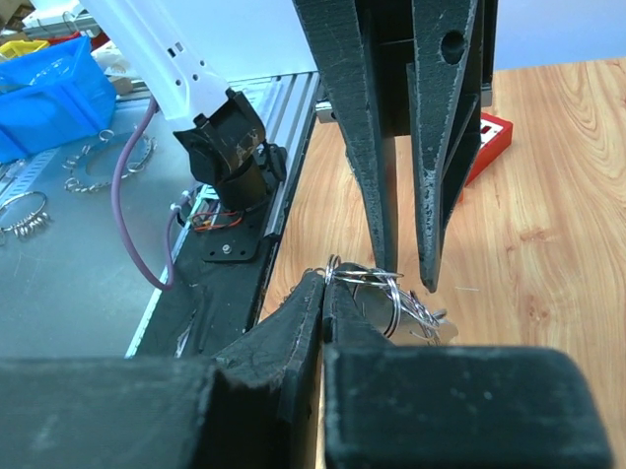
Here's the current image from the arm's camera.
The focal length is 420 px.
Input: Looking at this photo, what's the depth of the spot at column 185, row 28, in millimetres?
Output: About 731 mm.
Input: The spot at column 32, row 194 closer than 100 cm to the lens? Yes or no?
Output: yes
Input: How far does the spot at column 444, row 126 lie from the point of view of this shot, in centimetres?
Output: Close to 13.3 cm.
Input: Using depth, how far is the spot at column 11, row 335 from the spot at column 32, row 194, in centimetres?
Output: It's about 27.9 cm.
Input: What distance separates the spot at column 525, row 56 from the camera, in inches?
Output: Approximately 24.9 in.
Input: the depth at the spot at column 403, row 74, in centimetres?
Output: Looks like 16.5 cm.
